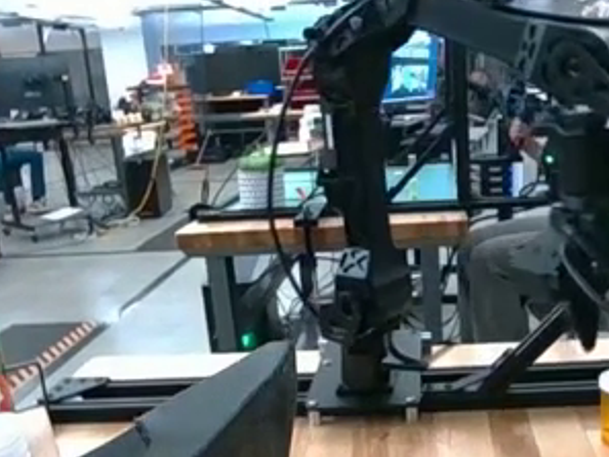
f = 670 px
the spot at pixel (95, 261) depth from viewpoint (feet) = 16.5
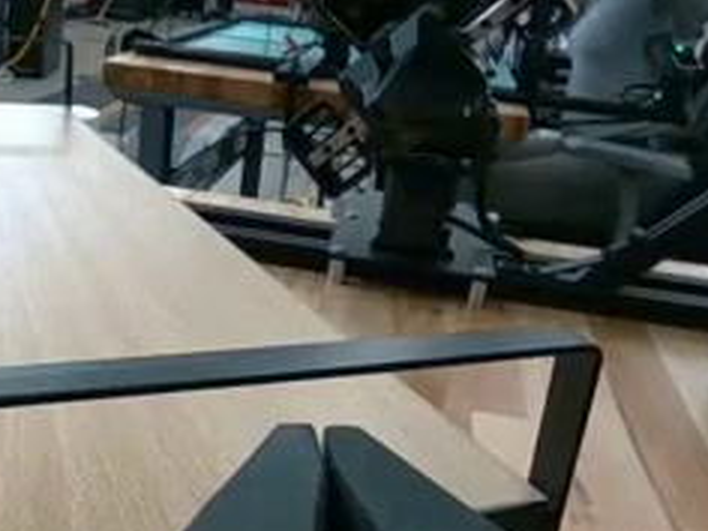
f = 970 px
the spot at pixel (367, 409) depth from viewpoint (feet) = 0.8
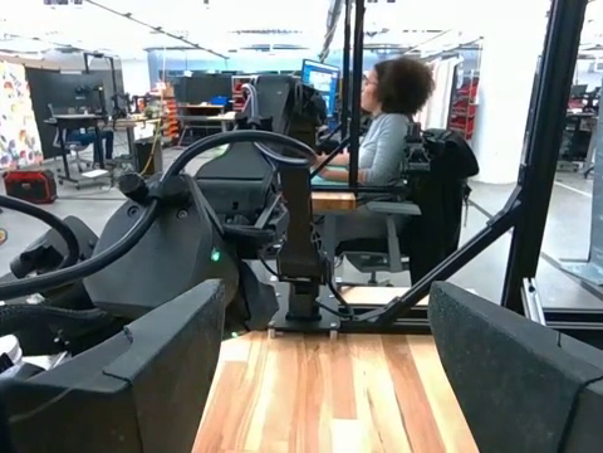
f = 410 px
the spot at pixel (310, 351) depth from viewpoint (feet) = 2.2
